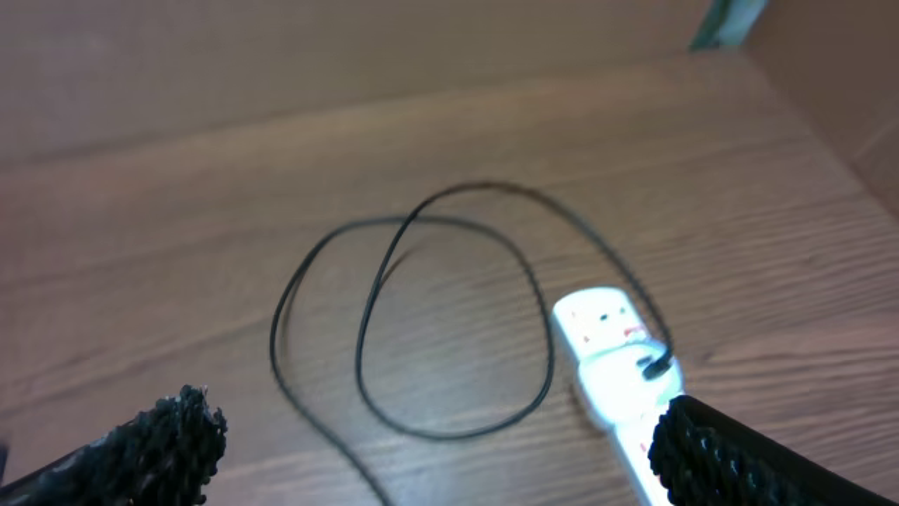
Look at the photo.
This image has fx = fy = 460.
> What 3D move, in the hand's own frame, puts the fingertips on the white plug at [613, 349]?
Right: 121 mm, down: 132 mm and forward: 201 mm.
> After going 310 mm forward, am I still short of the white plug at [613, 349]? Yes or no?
No.
